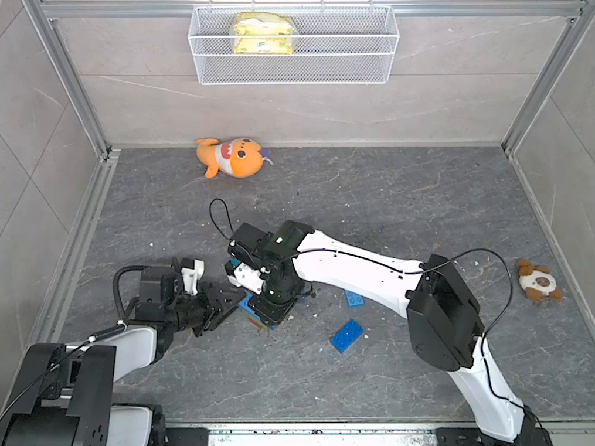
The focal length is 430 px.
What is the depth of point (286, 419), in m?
0.799
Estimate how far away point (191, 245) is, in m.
1.033
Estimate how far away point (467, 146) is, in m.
1.240
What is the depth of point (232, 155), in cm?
109.6
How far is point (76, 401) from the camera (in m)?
0.442
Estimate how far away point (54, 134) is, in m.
1.033
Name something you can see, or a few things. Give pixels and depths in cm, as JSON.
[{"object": "aluminium mounting rail", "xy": [263, 445], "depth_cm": 77.4}, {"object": "blue lego brick", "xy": [347, 334], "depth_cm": 86.8}, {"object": "orange plush fish toy", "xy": [241, 158], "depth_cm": 108.5}]
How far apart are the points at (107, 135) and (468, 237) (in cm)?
102.0
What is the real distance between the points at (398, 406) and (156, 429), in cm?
43.7
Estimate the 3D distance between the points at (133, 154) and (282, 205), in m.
0.470
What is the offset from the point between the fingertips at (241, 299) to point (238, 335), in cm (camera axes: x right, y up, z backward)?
-0.8, -7.8, -0.7
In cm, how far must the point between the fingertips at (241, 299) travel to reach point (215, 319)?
8.9
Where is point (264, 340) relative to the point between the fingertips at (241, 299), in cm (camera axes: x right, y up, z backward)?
4.6, -8.4, 0.2
